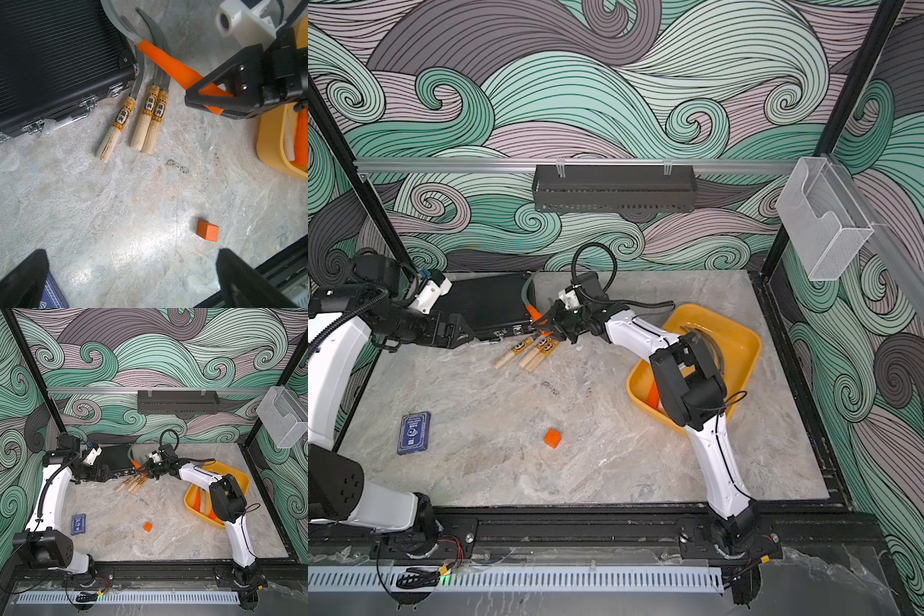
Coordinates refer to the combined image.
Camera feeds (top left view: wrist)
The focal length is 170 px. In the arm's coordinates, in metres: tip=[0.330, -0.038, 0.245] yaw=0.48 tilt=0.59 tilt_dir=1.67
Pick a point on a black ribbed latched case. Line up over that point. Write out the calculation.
Black ribbed latched case: pixel (8, 66)
Where the gripper would land: (101, 195)
Error right in the image: about -0.133 m
Error up in the image: about 0.183 m
Image right, in the arm's axes = (cos(yaw), sin(yaw)) = (cos(0.48), sin(0.48)) = (0.887, 0.462)
Image up, in the arm's axes = (-sin(yaw), cos(yaw)) = (-0.462, 0.887)
Move = error right * image right + error up * image up = -0.133 * (0.887, 0.462) + 0.183 * (-0.462, 0.887) = (-0.203, 0.101) m
New position = tip + move = (0.330, -0.038) + (-0.203, 0.101) = (0.127, 0.063) m
Distance to move = sqrt((-0.203)^2 + 0.101^2) = 0.227 m
Lined up to begin with (within 0.02 m)? 0.227 >= 0.02, so no
